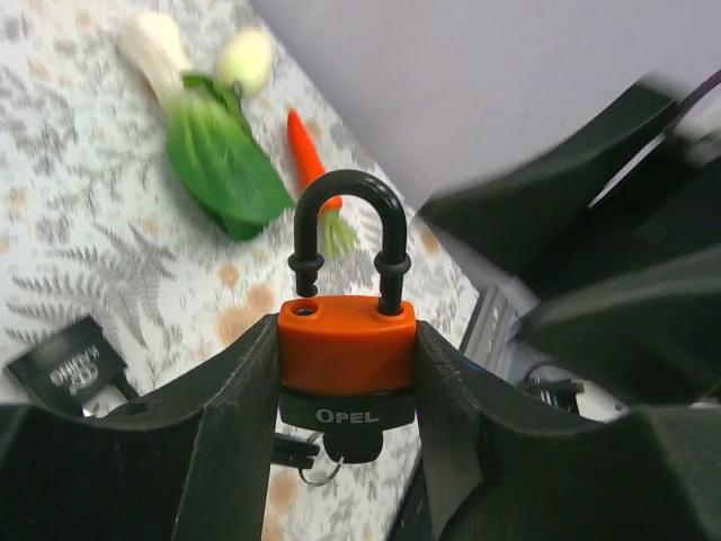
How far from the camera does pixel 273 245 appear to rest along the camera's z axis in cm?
47.1

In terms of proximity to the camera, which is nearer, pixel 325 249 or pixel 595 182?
pixel 595 182

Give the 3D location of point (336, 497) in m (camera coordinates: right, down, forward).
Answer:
(-0.014, 0.202, 0.399)

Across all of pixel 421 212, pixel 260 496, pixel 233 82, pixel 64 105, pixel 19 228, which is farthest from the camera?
pixel 233 82

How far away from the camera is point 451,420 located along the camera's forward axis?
89 mm

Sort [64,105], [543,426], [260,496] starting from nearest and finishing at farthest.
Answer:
[543,426]
[260,496]
[64,105]

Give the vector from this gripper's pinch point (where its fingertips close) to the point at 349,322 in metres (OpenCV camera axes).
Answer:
(0.001, -0.004, -0.021)

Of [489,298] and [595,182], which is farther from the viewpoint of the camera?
[489,298]

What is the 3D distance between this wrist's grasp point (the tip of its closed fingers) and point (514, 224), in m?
0.083

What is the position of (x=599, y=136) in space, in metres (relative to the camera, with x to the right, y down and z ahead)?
(0.101, -0.056, 0.179)

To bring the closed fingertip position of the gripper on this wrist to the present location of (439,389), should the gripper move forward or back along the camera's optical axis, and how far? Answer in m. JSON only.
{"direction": "back", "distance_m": 0.051}

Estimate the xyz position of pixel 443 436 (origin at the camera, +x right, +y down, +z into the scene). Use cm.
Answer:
(2.0, 3.5, 9.6)

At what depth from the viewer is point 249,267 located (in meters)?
0.439

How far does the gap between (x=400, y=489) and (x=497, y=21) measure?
0.557 meters

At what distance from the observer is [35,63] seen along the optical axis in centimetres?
37.7

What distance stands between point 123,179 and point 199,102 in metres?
0.100

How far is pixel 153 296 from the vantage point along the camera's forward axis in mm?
364

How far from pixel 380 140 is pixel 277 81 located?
17.6 centimetres

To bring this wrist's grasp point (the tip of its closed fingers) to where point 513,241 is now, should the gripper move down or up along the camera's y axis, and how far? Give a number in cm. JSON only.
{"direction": "up", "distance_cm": 3.2}

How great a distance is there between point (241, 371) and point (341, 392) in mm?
46

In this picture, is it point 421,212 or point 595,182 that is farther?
point 595,182

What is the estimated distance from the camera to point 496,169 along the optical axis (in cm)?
63.6

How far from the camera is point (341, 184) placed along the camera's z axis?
0.116 m

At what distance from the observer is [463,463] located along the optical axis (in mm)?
79

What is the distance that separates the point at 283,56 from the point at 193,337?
1.457ft

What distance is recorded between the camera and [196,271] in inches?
15.71

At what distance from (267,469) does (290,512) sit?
11.34 inches
